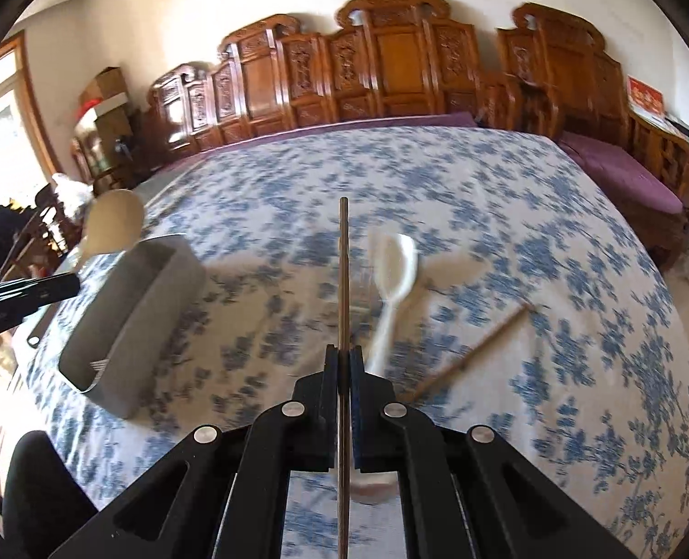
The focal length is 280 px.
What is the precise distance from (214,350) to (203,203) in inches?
14.16

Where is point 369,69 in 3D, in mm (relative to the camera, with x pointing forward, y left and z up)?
(998, -112, 944)

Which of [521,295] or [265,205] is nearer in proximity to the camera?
[521,295]

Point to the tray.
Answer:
(131, 316)

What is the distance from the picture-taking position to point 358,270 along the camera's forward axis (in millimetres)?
262

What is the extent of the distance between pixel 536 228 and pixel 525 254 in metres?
0.06

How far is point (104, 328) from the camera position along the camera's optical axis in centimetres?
24.7

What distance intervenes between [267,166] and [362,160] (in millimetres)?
207

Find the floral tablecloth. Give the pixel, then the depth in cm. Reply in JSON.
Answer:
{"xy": [527, 261], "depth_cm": 23.0}

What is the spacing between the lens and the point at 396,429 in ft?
0.23

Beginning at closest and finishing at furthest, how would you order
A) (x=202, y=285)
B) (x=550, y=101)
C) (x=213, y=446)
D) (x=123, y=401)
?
1. (x=213, y=446)
2. (x=123, y=401)
3. (x=202, y=285)
4. (x=550, y=101)

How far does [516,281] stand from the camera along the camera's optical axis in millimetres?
217

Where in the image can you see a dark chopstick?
(343, 270)

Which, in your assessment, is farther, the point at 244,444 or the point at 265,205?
the point at 265,205

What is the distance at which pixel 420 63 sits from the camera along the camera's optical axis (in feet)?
3.01

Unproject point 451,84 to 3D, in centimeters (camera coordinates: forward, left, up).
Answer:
(93.3, -46.0, 84.3)

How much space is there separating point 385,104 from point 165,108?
4.780 ft

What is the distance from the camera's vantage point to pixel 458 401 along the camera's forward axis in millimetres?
159

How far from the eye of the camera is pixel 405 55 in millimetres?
914

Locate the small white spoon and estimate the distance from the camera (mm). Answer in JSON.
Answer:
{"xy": [393, 279], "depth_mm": 235}

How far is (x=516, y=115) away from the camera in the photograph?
0.53 m
